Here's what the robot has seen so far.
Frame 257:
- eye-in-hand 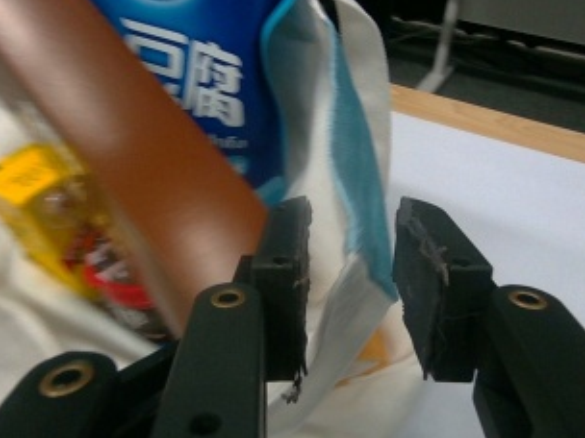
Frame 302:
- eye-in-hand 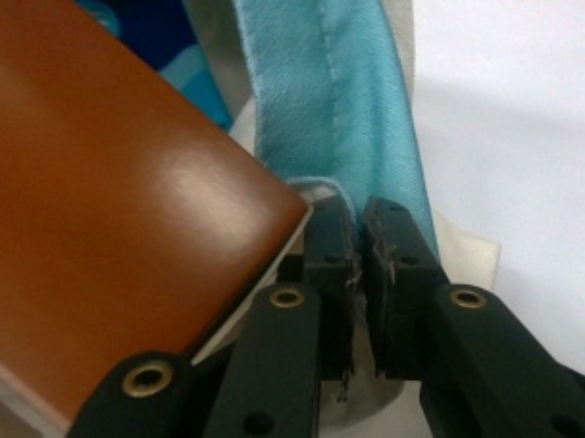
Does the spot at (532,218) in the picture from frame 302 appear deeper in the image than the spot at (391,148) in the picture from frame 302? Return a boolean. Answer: True
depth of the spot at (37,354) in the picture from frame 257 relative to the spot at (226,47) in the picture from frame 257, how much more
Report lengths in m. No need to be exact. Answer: 0.05
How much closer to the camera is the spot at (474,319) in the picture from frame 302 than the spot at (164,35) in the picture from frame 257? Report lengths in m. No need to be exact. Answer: 0.13
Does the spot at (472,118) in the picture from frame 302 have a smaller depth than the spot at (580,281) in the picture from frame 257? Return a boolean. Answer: True
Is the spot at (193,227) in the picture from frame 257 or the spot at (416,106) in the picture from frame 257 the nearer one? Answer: spot at (193,227) in the picture from frame 257
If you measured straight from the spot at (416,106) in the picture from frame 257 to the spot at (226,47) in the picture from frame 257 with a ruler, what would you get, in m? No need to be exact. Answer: 0.34
